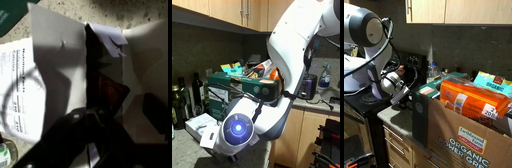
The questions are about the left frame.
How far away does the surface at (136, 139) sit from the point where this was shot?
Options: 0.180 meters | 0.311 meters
0.180 meters
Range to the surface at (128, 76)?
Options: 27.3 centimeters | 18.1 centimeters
18.1 centimeters
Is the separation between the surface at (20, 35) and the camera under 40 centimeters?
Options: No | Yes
Yes
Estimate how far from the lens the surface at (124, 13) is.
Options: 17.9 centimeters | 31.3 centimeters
17.9 centimeters
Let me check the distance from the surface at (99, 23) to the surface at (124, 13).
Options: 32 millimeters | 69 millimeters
32 millimeters
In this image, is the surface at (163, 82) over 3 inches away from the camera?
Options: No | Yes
Yes
